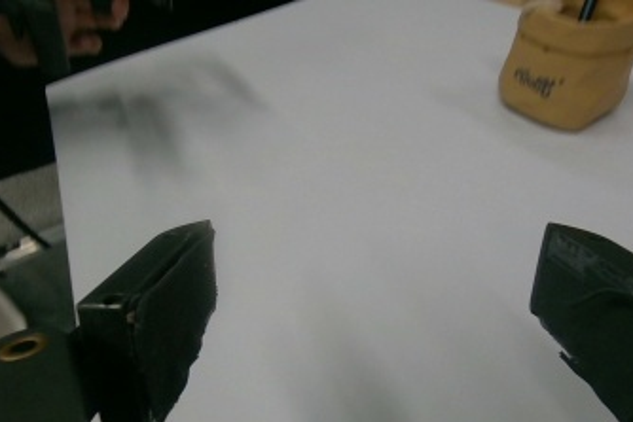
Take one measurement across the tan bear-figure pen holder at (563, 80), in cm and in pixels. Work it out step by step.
True size: about 7.5 cm
Edges: (518, 34), (630, 71)
Size in pixels = sqrt((630 - 518)^2 + (71 - 34)^2) = 118 px
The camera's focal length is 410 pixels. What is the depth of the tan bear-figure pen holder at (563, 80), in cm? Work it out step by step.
Depth = focal length * true size / size in pixels = 410 * 7.5 / 118 = 26.1 cm
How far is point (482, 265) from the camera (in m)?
0.23
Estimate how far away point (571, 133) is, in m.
0.29
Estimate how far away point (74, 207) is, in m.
0.32
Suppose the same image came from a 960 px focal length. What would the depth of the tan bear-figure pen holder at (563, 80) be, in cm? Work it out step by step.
Depth = focal length * true size / size in pixels = 960 * 7.5 / 118 = 61.0 cm
